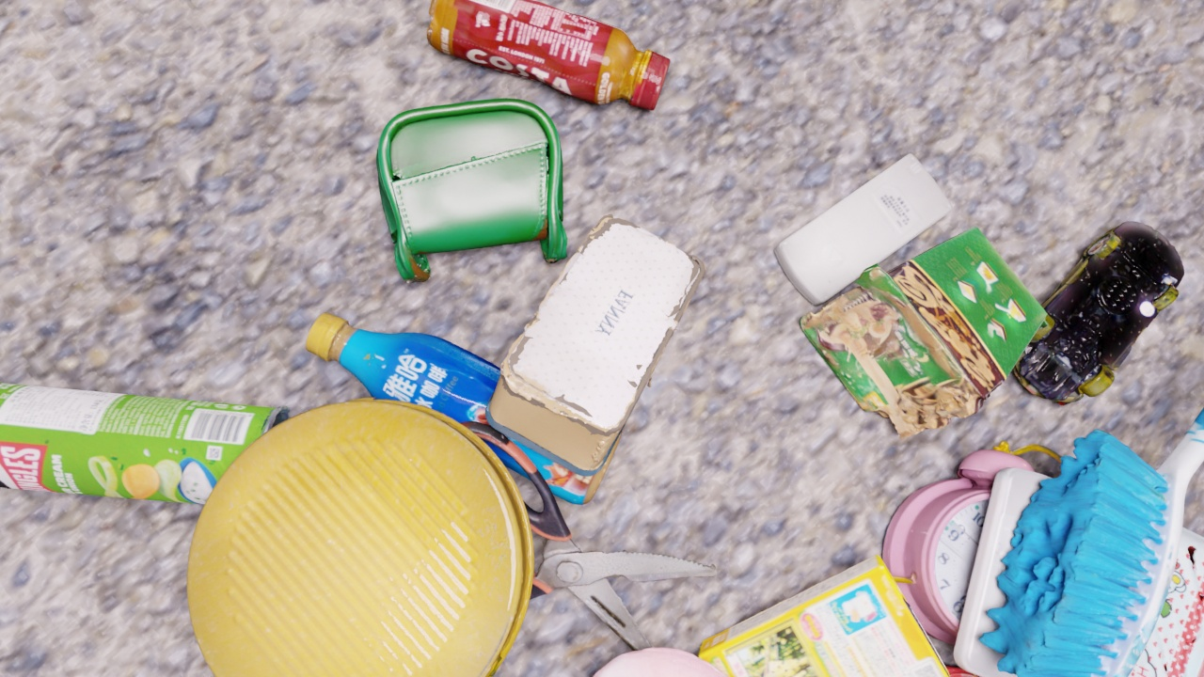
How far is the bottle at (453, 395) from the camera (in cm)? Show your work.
Endpoints: (318, 318), (605, 473)
True size ≈ 22.2 cm
Size in pixels = √((605 - 318)² + (473 - 318)²) = 326 px
Focal length ≈ 860 px
Distance from the camera = focal length × true size / size in pixels = 860 × 22.2 / 326 = 58.6 cm
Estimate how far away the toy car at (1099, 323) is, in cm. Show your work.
Endpoints: (1158, 232), (1034, 395)
True size ≈ 15.3 cm
Size in pixels = √((1158 - 1034)² + (395 - 232)²) = 205 px
Distance from the camera = focal length × true size / size in pixels = 860 × 15.3 / 205 = 64.2 cm
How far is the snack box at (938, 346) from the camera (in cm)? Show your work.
Endpoints: (849, 393), (1010, 268)
True size ≈ 14.3 cm
Size in pixels = √((1010 - 849)² + (393 - 268)²) = 204 px
Distance from the camera = focal length × true size / size in pixels = 860 × 14.3 / 204 = 60.3 cm
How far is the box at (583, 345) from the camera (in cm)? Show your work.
Endpoints: (649, 231), (533, 449)
True size ≈ 16.2 cm
Size in pixels = √((649 - 533)² + (449 - 231)²) = 247 px
Distance from the camera = focal length × true size / size in pixels = 860 × 16.2 / 247 = 56.4 cm
